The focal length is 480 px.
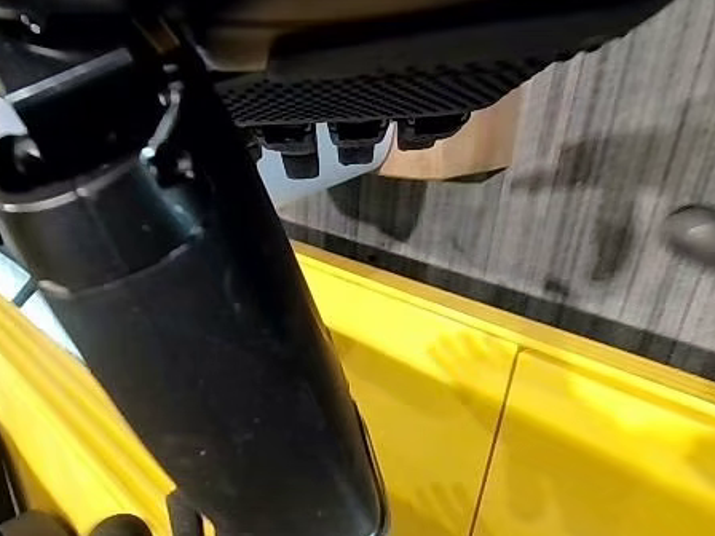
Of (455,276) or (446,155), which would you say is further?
(455,276)

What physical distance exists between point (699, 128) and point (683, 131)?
0.015 m

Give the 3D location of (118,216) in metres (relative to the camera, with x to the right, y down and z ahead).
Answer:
(-0.032, -0.007, 0.063)

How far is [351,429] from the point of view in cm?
10.8

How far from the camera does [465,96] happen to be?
0.250 ft

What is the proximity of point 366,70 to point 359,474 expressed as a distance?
0.084 meters

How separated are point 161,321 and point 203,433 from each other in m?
0.026

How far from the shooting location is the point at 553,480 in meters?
0.537

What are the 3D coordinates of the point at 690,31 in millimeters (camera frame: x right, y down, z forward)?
(357, -255, 576)

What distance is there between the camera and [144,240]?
0.066 metres

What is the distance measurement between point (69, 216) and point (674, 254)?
70.7 cm

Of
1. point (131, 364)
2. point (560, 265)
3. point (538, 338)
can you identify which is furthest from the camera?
point (560, 265)

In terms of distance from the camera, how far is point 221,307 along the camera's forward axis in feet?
0.249

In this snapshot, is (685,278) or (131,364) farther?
(685,278)

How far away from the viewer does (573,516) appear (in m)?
0.529

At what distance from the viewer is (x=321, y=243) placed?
1014 millimetres

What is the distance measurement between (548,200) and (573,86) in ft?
0.472

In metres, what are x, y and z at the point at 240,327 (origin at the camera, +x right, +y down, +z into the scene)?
(-0.020, 0.010, 0.079)

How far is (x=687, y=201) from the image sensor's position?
0.611 m

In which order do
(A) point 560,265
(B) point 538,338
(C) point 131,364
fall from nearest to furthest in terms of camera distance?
(C) point 131,364, (B) point 538,338, (A) point 560,265

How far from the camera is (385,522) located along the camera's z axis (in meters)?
0.117

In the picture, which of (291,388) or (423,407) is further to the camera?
(423,407)

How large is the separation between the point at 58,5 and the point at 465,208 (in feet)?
2.524
